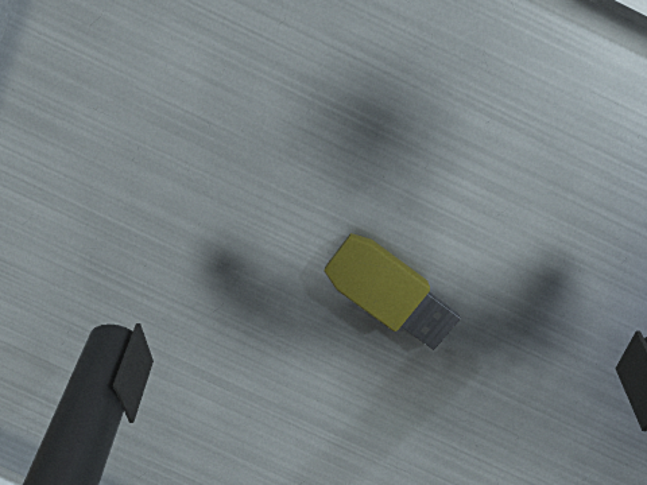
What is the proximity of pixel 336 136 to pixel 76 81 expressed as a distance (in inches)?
2.87

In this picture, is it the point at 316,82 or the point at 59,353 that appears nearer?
the point at 316,82

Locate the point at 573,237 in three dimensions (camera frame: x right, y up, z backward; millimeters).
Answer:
(69, 1, -151)

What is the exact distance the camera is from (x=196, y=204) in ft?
0.520

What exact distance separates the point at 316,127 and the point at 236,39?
0.031 metres

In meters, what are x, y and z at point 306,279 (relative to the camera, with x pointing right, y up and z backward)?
(-0.005, -0.011, -0.160)

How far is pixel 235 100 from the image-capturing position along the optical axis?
152 millimetres

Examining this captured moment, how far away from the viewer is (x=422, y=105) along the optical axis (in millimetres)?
148

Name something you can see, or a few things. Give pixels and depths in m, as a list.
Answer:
- plug (390,290): 0.150 m
- tray (307,144): 0.153 m

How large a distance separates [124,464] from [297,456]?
0.180ft

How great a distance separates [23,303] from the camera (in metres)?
0.169

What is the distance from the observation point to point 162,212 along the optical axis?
0.160 metres

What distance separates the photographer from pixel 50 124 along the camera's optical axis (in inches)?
6.21

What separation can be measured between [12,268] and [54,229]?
1.8cm

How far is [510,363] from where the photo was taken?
6.29 inches

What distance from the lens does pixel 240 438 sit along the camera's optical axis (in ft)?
0.564
